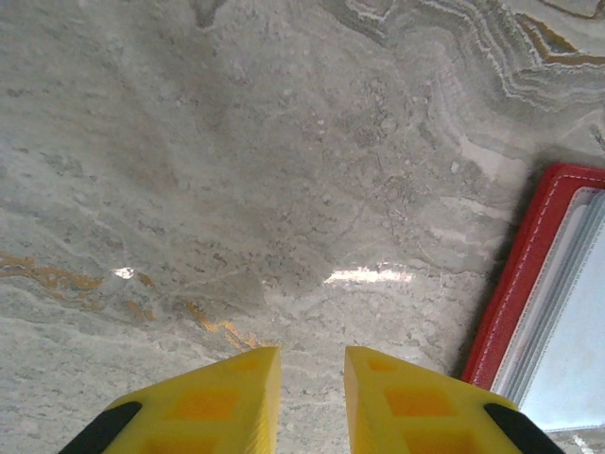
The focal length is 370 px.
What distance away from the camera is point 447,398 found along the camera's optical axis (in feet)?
0.212

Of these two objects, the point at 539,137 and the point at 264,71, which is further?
the point at 539,137

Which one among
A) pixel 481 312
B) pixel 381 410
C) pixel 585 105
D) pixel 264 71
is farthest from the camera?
pixel 481 312

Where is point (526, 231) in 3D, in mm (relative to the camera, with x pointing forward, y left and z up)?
(110, -66, -1)

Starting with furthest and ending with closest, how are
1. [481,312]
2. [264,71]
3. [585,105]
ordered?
[481,312], [585,105], [264,71]

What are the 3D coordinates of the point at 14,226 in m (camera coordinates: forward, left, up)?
(0.083, 0.067, 0.000)

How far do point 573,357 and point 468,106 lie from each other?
0.343 feet

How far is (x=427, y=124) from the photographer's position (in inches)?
3.80

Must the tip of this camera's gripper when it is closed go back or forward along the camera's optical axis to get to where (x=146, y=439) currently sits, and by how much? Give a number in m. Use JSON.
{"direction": "back", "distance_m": 0.038}

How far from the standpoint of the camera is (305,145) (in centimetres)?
9.1

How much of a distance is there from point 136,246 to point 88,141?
0.027m

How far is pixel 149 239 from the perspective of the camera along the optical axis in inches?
3.61

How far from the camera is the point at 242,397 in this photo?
65 millimetres

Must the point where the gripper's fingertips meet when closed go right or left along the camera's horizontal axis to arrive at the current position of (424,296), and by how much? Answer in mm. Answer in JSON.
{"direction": "right", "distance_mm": 37}

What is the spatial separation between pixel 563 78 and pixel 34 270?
0.146 metres

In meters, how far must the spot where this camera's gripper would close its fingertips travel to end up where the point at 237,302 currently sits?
0.028

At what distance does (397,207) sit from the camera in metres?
0.104

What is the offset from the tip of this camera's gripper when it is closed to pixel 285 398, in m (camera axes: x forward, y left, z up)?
(0.029, 0.009, -0.022)

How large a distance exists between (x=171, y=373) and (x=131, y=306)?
25mm

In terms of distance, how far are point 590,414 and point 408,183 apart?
0.139m

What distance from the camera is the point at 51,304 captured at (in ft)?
0.302

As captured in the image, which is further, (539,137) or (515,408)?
(539,137)

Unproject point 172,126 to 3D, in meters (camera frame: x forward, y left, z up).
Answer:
(0.083, 0.030, 0.023)

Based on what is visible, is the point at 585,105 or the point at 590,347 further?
the point at 590,347

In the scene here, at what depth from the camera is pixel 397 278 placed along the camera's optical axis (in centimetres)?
11.4

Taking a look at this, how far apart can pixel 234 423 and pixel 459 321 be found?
0.094 meters

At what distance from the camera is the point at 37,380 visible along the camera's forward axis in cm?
9.9
